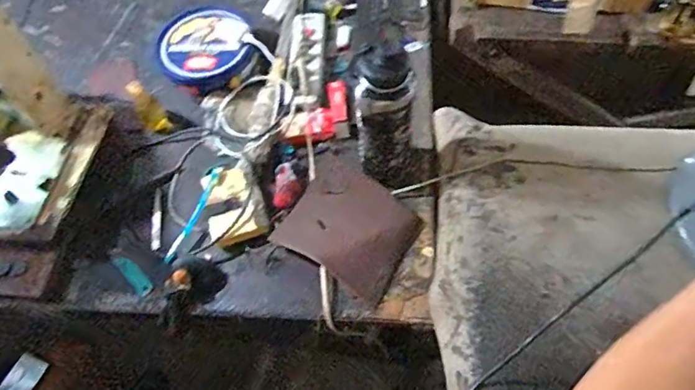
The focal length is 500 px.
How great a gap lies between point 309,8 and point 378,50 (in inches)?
18.08

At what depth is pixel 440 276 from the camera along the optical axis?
0.76 meters

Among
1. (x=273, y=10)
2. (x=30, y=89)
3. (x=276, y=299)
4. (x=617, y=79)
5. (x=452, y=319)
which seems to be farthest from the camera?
(x=617, y=79)

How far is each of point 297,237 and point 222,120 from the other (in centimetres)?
29.7

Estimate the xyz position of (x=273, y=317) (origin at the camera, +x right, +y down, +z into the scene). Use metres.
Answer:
(-0.115, 0.192, 0.780)

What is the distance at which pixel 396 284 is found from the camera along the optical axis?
2.587 ft

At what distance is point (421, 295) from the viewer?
0.78 meters

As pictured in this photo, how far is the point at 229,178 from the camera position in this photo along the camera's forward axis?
87.8 centimetres

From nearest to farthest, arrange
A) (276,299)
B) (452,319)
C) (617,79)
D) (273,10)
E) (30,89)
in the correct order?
1. (452,319)
2. (276,299)
3. (30,89)
4. (273,10)
5. (617,79)

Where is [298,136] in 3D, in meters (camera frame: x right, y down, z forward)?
(-0.089, -0.105, 0.902)

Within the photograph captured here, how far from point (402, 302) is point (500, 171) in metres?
0.27

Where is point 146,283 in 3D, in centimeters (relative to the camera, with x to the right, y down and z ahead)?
(-33.2, 14.6, 82.2)

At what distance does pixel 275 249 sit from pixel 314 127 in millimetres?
238

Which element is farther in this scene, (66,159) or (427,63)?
(427,63)

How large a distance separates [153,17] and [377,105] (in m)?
0.72

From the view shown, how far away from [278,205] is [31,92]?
1.629ft

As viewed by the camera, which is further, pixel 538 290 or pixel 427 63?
pixel 427 63

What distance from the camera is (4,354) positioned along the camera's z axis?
1099 millimetres

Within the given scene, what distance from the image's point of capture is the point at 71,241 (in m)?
0.85

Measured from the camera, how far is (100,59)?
1.10 m

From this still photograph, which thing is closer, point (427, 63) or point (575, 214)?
point (575, 214)

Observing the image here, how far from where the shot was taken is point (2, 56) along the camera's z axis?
83.3 centimetres

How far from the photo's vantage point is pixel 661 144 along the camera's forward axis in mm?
837
